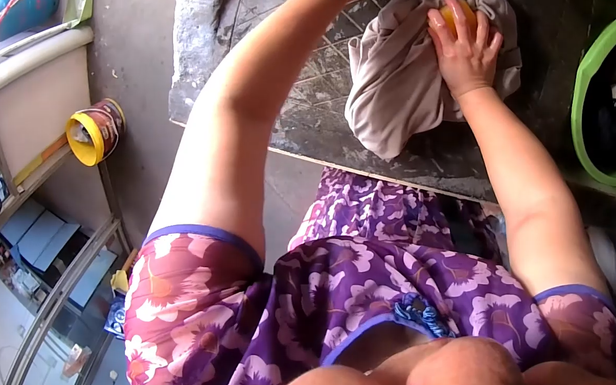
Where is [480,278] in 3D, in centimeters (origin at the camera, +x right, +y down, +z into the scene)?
(14.2, 7.8, 24.0)

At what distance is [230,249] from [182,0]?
485 mm

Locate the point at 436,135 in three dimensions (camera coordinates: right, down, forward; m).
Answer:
(0.214, -0.095, 0.506)

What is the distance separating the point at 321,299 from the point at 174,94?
1.704 feet

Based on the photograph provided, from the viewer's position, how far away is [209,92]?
295 mm

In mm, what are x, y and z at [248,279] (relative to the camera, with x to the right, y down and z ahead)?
(-44, 62, 222)

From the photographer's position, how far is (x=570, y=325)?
0.529 ft

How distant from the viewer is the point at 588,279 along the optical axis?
0.609ft

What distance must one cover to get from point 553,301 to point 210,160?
0.295 meters

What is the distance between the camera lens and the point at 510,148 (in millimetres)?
310

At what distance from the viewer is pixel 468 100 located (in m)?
0.392

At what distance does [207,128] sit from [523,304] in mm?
301

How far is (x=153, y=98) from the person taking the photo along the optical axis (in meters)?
1.671

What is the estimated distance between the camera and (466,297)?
228 mm

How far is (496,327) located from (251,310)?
6.75 inches

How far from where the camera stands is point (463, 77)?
0.396m

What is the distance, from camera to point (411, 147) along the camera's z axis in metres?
0.531
